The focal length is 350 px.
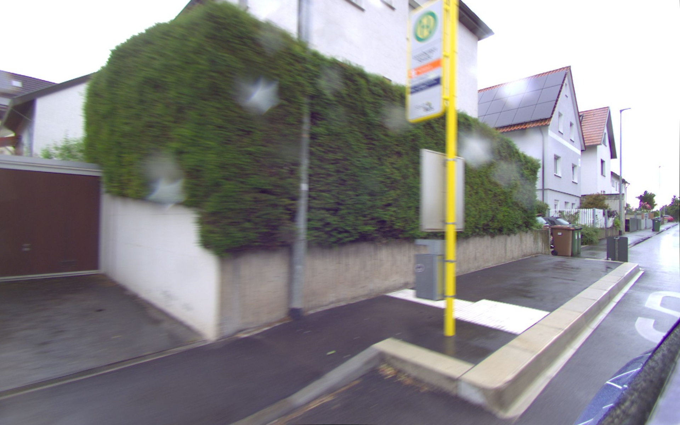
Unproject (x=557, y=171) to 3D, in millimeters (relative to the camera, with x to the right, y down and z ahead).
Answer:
(13933, -2239, 22019)

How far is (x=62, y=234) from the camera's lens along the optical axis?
7.32 metres

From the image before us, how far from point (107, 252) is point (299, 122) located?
577 centimetres

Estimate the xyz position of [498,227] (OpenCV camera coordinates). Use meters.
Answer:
(4.23, 0.49, 9.10)

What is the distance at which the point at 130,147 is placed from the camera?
5465mm

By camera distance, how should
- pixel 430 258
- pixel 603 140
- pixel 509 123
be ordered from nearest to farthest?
pixel 430 258 → pixel 509 123 → pixel 603 140

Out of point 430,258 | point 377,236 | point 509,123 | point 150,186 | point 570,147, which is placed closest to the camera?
point 150,186

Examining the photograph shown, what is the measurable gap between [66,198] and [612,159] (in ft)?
134

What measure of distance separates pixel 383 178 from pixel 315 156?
135cm

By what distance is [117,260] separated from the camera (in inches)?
269

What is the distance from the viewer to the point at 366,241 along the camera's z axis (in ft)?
17.9

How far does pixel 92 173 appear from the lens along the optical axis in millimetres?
7720

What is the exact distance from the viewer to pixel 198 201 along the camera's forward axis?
3.91 meters

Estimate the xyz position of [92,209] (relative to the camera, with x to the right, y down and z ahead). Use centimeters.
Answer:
(-532, 1, 770)

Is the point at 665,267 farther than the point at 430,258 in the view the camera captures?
Yes

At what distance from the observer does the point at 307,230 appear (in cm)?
446

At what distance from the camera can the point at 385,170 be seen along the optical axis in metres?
5.41

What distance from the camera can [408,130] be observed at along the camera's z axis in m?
5.68

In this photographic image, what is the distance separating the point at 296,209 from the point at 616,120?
38394 millimetres

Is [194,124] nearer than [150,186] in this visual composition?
Yes

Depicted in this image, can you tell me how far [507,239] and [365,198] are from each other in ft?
19.9

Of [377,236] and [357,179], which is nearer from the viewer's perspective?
[357,179]

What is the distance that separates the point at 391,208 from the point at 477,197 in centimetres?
301
